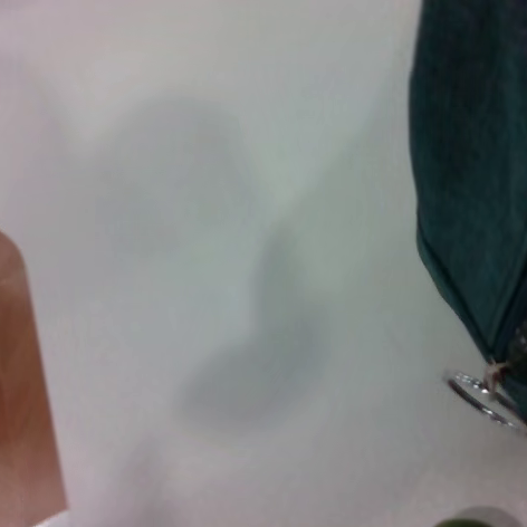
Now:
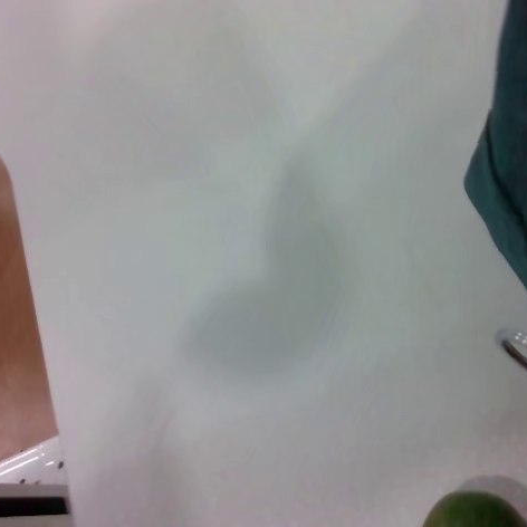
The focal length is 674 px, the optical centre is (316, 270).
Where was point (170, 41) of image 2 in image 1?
[168, 136]
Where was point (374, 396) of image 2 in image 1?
[355, 443]
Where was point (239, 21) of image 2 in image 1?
[227, 117]
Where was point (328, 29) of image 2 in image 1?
[303, 122]
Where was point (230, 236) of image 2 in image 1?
[223, 303]
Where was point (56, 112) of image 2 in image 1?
[68, 200]
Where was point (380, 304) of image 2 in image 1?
[357, 358]
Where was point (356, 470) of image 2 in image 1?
[342, 512]
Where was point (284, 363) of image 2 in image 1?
[274, 416]
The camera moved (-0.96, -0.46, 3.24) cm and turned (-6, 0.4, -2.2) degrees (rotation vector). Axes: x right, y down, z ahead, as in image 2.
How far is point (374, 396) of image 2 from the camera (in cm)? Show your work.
Match in image 1: (355, 443)
Lens distortion: small
Without the rotation = (355, 443) rotated by (6, -0.4, 2.2) degrees = (344, 371)
Disparity in x = 344 - 374 = -30 px
Pixels from centre = 344 - 316 = 28 px
Depth = (focal length × move right - pixels from centre × move ahead) / disparity = (674 × (-0.96) - 28 × 3.24) / (-30) = (-647.04 - 90.72) / (-30) = -737.76 / (-30) = 24.6 cm
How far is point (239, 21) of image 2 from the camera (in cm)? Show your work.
Match in image 1: (227, 117)
Lens distortion: small
Without the rotation = (227, 117) rotated by (6, -0.4, 2.2) degrees = (227, 37)
Disparity in y = 37 - 21 = 16 px
Pixels from centre = 37 - 270 = -233 px
Depth = (focal length × move down - pixels from centre × move ahead) / disparity = (674 × (-0.46) - (-233) × 3.24) / 16 = (-310.04 - (-754.92)) / 16 = 444.88 / 16 = 27.8 cm
